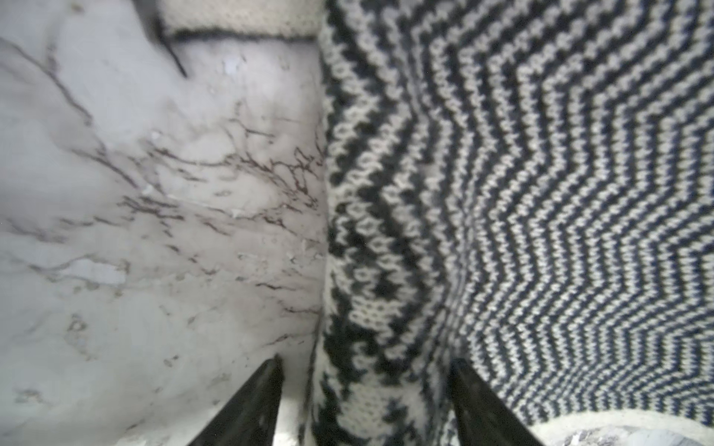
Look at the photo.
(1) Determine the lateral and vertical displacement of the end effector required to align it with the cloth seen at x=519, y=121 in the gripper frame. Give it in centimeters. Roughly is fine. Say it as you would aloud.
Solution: Right by five centimetres and up by eight centimetres
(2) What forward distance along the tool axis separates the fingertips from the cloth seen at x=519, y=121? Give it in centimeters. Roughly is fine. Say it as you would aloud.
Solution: Two centimetres
